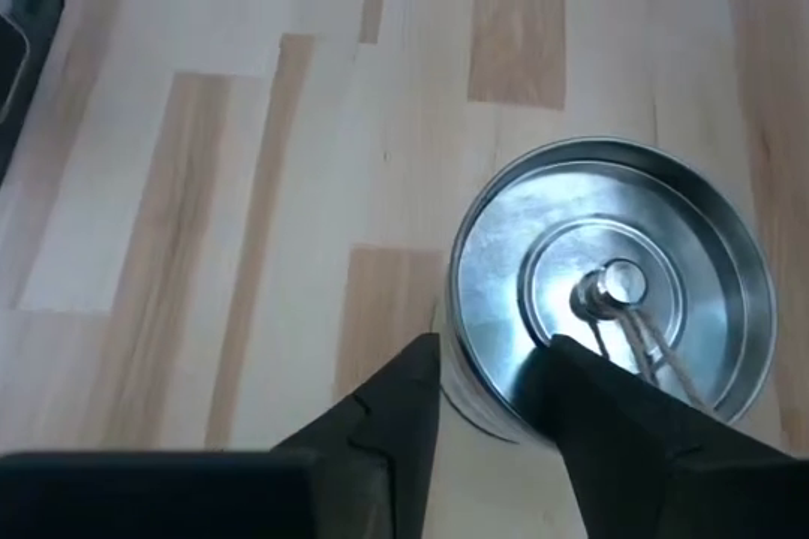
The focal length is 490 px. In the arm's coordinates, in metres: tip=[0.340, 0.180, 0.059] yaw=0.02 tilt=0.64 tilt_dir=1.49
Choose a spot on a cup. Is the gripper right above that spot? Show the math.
Cup: pixel (614, 286)
Spot straight below the gripper: (497, 354)
Offset right in the image ~ 0.020 m
Offset up in the image ~ 0.012 m
Image right, in the arm's axes = (cos(yaw), sin(yaw)) = (cos(0.02), sin(0.02)) = (1.000, 0.020)
Image up, in the arm's axes = (-sin(yaw), cos(yaw)) = (-0.020, 1.000)
Move = offset right * image right + offset up * image up = 0.020 * (1.000, 0.020) + 0.012 * (-0.020, 1.000) = (0.020, 0.012) m
Goal = tip + move = (0.340, 0.180) + (0.020, 0.012) = (0.360, 0.192) m
Distance to move = sqrt(0.020**2 + 0.012**2) = 0.023 m
Lined up (within 0.02 m)? 0.023 >= 0.02, so no
